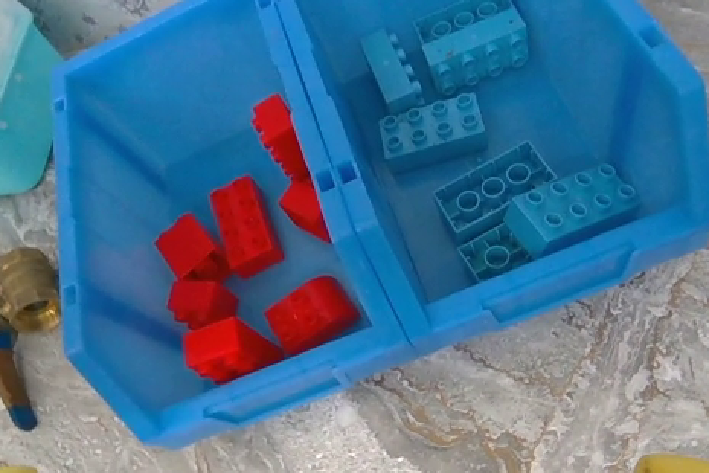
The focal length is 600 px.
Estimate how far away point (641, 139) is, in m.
0.286
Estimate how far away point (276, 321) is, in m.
0.355
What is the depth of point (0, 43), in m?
0.468
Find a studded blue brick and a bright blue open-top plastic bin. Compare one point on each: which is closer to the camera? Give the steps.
Studded blue brick: pixel (558, 215), depth ≈ 30.2 cm
Bright blue open-top plastic bin: pixel (154, 102), depth ≈ 41.1 cm
Comparison: 30.2 < 41.1
Closer: studded blue brick
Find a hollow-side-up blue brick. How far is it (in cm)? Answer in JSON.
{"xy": [473, 202], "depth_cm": 35.1}
